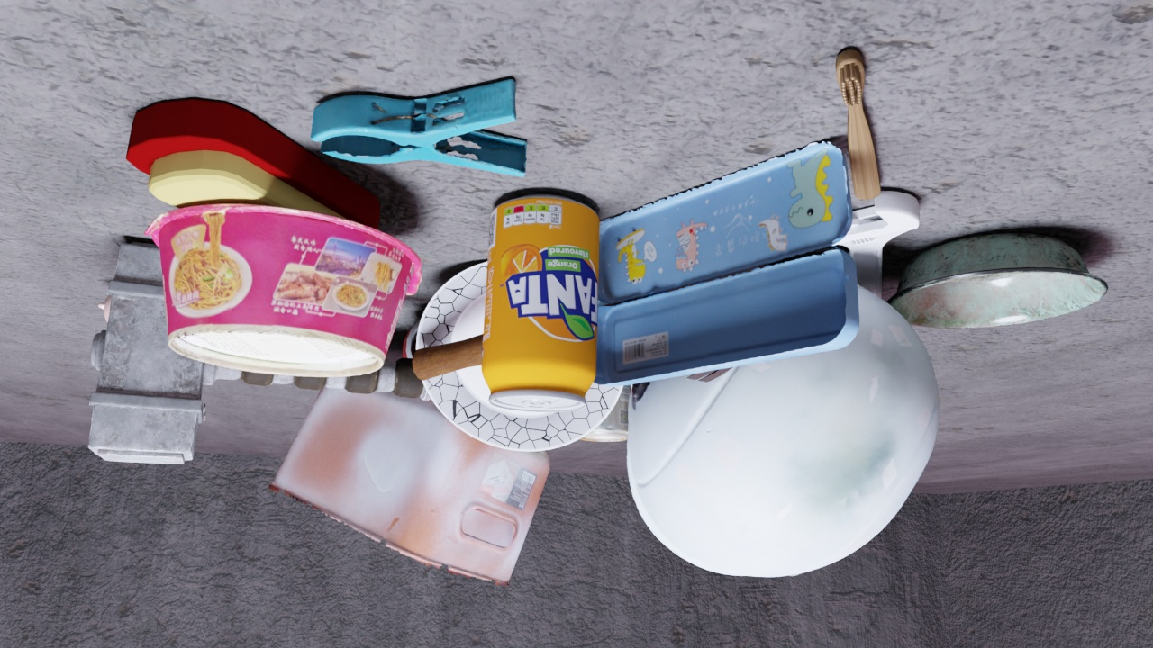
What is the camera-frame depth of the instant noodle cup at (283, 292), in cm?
56.4
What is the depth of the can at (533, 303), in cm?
58.0
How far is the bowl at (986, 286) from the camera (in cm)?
65.9
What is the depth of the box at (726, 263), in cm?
53.9
